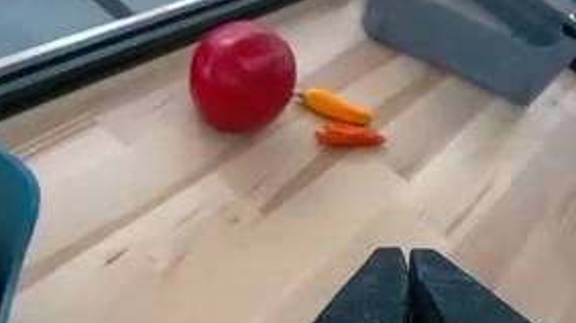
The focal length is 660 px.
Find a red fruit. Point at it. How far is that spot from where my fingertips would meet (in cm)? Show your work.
Where the fingertips would meet: pixel (413, 283), depth ~ 11.0 cm
Red fruit: pixel (241, 63), depth ~ 40.4 cm
Ahead = object depth - fingertip depth = 40.4 - 11.0 = 29.4 cm
Right of the fingertips ~ -7.8 cm
Down from the fingertips ~ -8.3 cm
Total distance = sqrt(ahead**2 + right**2 + down**2) = sqrt(29.4**2 + (-7.8)**2 + (-8.3)**2) = 31.5 cm
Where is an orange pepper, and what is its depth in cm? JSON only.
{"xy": [322, 102], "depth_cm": 47.7}
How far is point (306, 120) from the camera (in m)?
0.47
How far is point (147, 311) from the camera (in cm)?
32.0
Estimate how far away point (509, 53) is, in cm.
57.7
